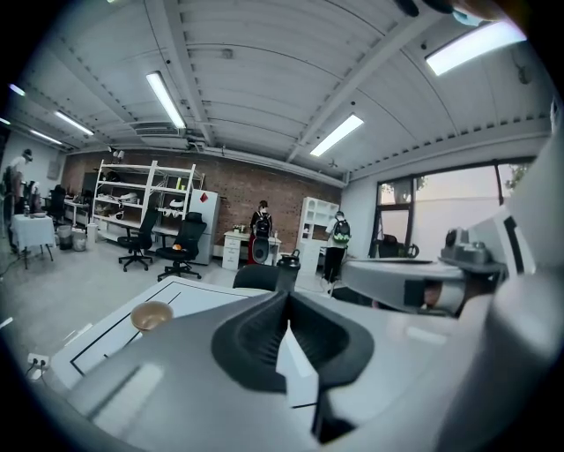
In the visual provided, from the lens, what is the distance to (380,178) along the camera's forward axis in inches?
110.30

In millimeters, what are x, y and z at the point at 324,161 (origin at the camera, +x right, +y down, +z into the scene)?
(979, -1636, 3143)

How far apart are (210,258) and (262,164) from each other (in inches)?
97.28

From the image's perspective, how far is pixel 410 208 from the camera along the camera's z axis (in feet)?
6.855

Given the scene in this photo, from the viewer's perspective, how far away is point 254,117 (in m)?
1.945

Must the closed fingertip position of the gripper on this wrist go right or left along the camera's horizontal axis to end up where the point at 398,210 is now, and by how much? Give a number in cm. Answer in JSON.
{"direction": "right", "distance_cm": 245.1}

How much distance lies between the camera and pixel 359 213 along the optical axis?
3.154 metres

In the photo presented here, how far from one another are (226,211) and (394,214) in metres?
3.902

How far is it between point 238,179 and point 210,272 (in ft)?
7.188

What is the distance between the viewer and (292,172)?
3.432 metres

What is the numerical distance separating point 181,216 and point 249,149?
7.760 ft

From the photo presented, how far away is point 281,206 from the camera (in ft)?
11.200

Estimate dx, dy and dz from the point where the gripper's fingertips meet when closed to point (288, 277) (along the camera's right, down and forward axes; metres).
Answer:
(0.001, 0.147, 0.377)

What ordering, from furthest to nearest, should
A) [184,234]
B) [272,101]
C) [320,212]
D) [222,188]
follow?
[320,212] > [222,188] > [184,234] > [272,101]

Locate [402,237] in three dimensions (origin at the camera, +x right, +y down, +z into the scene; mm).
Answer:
(2413, 267, 2254)

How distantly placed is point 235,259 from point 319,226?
2293mm

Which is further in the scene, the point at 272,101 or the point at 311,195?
the point at 311,195

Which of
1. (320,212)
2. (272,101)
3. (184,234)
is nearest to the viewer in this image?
(272,101)

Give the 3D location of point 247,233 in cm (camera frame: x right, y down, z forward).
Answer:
(-96.5, 20.6, 319.8)

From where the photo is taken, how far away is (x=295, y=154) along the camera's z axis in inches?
107.18

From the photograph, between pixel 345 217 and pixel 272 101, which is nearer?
pixel 272 101

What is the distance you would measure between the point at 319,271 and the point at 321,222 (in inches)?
51.15

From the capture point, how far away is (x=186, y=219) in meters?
2.136

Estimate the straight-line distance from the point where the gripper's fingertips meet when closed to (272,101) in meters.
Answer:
2.375

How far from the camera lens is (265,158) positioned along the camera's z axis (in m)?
2.806

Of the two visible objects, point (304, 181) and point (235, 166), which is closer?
point (235, 166)

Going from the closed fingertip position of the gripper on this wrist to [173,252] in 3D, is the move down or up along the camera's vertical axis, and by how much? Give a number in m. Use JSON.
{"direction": "down", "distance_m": 0.352}
